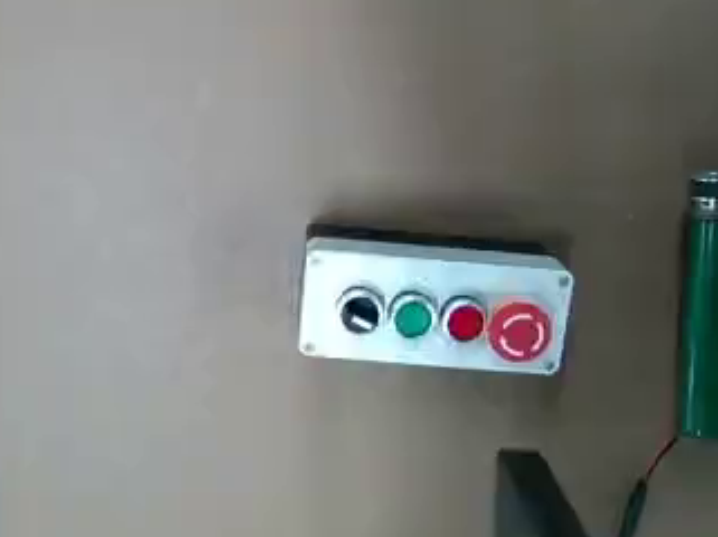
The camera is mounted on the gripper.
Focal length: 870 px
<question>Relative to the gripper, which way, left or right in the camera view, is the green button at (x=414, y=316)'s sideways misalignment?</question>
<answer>Right.</answer>
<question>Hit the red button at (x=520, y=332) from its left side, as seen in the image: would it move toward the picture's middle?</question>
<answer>No.</answer>
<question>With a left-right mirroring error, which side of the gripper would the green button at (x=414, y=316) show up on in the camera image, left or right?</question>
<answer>Left.</answer>
